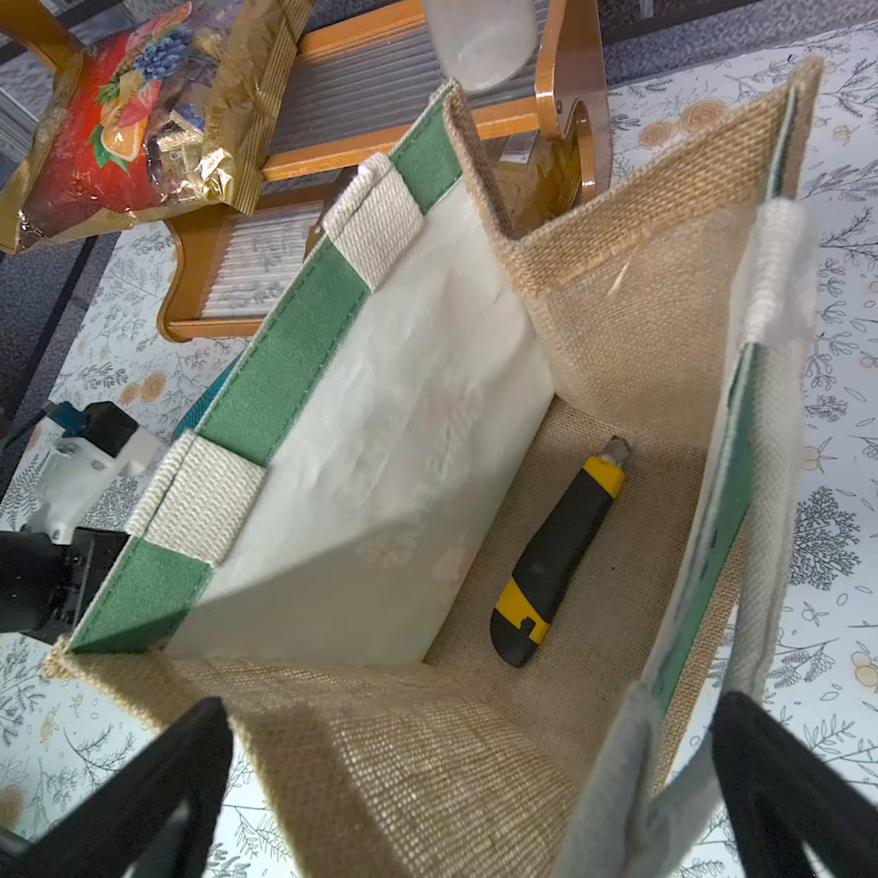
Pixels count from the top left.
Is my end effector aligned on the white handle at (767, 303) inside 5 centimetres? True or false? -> false
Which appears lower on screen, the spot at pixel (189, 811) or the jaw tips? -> The spot at pixel (189, 811) is lower in the image.
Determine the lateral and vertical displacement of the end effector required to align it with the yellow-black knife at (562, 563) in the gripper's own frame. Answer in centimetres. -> Move the gripper 6.4 centimetres to the right and 13.2 centimetres down.
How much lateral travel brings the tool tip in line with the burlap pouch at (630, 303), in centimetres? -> About 6.5 centimetres to the right.
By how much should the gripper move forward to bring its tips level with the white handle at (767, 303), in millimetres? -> Around 58 millimetres forward.
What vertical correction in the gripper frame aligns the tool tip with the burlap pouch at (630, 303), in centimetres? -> The TCP, moving up or down in the gripper's own frame to center on the burlap pouch at (630, 303), needs to go 4.6 centimetres up.
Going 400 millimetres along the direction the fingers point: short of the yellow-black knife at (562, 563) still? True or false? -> false
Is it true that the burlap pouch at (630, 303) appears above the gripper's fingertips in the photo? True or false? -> True.
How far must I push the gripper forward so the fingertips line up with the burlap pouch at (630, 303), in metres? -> 0.142 metres more.
